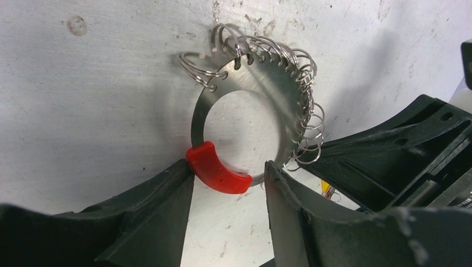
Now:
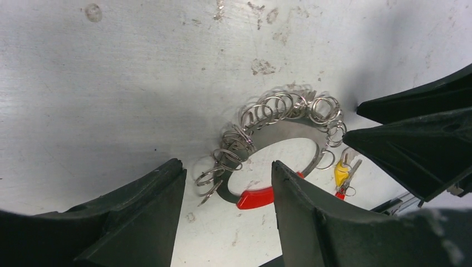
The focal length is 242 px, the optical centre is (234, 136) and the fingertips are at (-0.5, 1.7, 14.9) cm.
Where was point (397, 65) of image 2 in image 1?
[384, 76]
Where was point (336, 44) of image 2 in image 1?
[329, 56]
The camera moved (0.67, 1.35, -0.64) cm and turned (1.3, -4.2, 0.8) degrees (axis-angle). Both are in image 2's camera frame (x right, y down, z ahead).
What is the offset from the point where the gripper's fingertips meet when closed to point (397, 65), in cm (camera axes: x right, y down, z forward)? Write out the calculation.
Same point in image 1: (384, 76)
Lens distortion: small, but there's too little parallax to triangulate reliably
Depth ≈ 27.1 cm
Right of the camera ≈ 18.5 cm
Down from the camera ≈ -8.0 cm
From the fingertips = (right, down, depth) - fingertips = (18.5, -8.0, 27.1) - (-0.5, 1.7, 14.9) = (19.0, -9.7, 12.2) cm
Between the fingers? no
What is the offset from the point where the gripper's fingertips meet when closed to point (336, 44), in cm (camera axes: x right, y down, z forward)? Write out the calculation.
Same point in image 1: (329, 56)
Lens distortion: small
Without the rotation = (329, 56) rotated by (-1.3, 4.2, -0.8) degrees = (348, 58)
Shift in y = 58 - 44 = 14 px
Pixels from centre = 58 - 136 = -78 px
Depth = (focal length · move down - pixels from centre · move ahead) / shift = (242 · 1.35 - (-78) · (-0.64)) / 14 = (326.7 - 49.92) / 14 = 276.78 / 14 = 19.8 cm
Right of the camera = (x - centre x) · depth / focal length = (336 - 234) · 19.8 / 242 = 8.3 cm
Down from the camera = (y - centre y) · depth / focal length = (44 - 136) · 19.8 / 242 = -7.5 cm
From the fingertips = (right, down, depth) - fingertips = (8.3, -7.5, 19.8) - (-0.5, 1.7, 14.9) = (8.8, -9.2, 4.9) cm
Between the fingers? no
